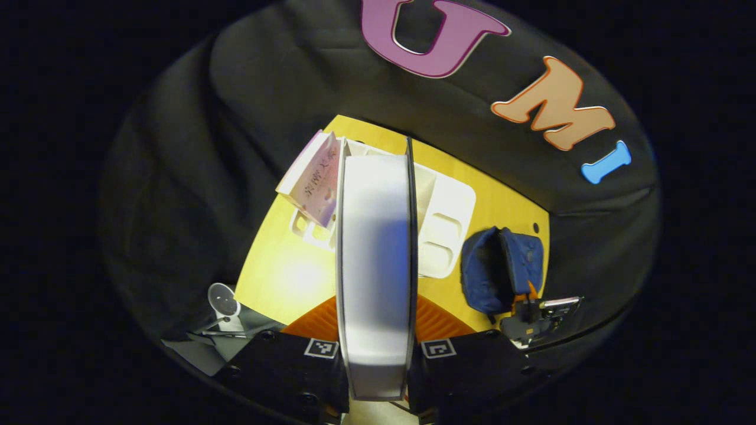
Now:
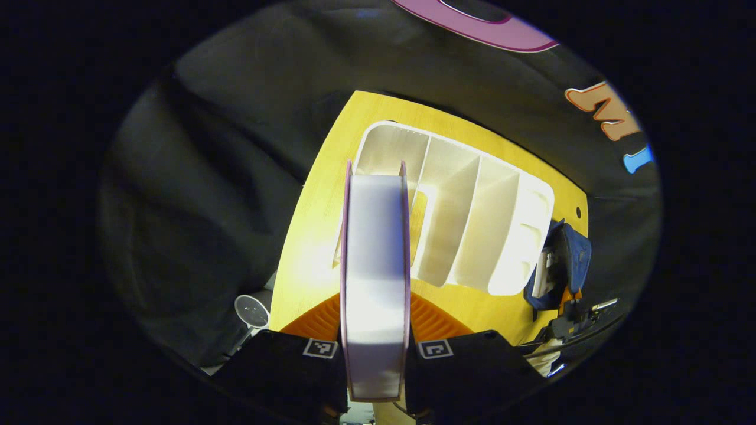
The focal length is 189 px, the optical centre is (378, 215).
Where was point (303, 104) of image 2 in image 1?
[296, 121]
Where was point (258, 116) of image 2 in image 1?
[263, 125]
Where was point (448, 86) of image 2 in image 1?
[404, 114]
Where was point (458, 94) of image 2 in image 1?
[413, 120]
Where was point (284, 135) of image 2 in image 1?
[278, 144]
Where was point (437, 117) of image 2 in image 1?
[398, 140]
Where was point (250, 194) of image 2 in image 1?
[241, 189]
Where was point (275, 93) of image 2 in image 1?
[278, 110]
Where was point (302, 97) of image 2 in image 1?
[297, 116]
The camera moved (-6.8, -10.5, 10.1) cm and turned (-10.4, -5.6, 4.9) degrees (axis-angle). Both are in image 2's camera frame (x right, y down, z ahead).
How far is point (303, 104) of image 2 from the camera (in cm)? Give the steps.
Match in image 1: (296, 121)
Lens distortion: too large to triangulate
Depth by eye ~ 36.4 cm
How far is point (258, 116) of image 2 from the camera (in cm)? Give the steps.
Match in image 1: (263, 125)
Lens distortion: too large to triangulate
Depth by eye ~ 32.1 cm
